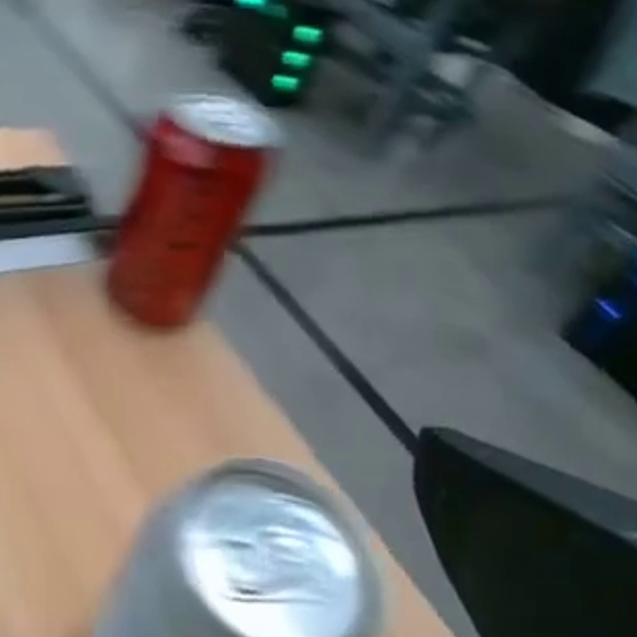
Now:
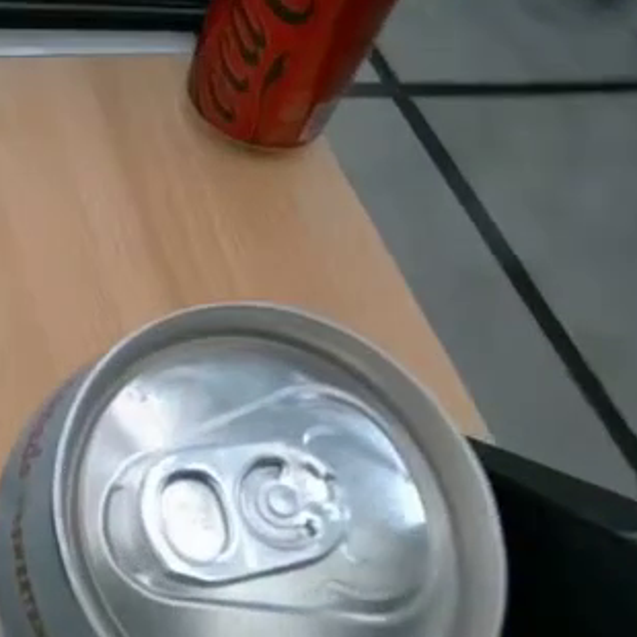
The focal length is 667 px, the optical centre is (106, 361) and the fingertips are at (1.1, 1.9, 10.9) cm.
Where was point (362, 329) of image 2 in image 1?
[261, 457]
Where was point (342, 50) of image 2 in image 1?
[217, 245]
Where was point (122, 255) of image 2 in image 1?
[82, 428]
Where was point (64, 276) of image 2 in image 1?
[44, 449]
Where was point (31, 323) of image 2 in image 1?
[29, 488]
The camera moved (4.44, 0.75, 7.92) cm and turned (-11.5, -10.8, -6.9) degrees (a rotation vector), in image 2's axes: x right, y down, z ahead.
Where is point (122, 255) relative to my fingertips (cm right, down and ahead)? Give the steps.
Match in image 1: (82, 428)
Lens distortion: small
Without the rotation = (82, 428) rotated by (11.5, 10.8, 6.9) degrees = (209, 298)
Shift in x = 209 − 122 = 87 px
Pixels from centre = 209 − 106 = 103 px
Depth = (focal length × move right − pixels from centre × move ahead) ÷ shift = (667 × 4.44 − 103 × 7.92) ÷ 87 = (2961.48 − 815.76) ÷ 87 = 2145.72 ÷ 87 = 24.7 cm
Right of the camera = (x − centre x) × depth ÷ focal length = (122 − 106) × 24.7 ÷ 667 = 0.6 cm
Down from the camera = (y − centre y) × depth ÷ focal length = (255 − 361) × 24.7 ÷ 667 = -3.9 cm
Offset = (right, down, depth) − fingertips = (0.6, -3.9, 24.7) − (1.1, 1.9, 10.9) = (-0.5, -5.8, 13.8) cm
Would the fingertips close on that exact spot? no
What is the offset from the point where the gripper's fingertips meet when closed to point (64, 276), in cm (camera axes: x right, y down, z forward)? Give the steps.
Match in image 1: (44, 449)
Lens distortion: small
Without the rotation = (44, 449) rotated by (11.5, 10.8, 6.9) degrees = (168, 314)
Shift in x = 168 − 64 = 104 px
Pixels from centre = 168 − 106 = 62 px
Depth = (focal length × move right − pixels from centre × move ahead) ÷ shift = (667 × 4.44 − 62 × 7.92) ÷ 104 = (2961.48 − 491.04) ÷ 104 = 2470.44 ÷ 104 = 23.8 cm
Right of the camera = (x − centre x) × depth ÷ focal length = (64 − 106) × 23.8 ÷ 667 = -1.5 cm
Down from the camera = (y − centre y) × depth ÷ focal length = (276 − 361) × 23.8 ÷ 667 = -3.0 cm
Offset = (right, down, depth) − fingertips = (-1.5, -3.0, 23.8) − (1.1, 1.9, 10.9) = (-2.6, -4.9, 12.9) cm
Would the fingertips close on that exact spot? no
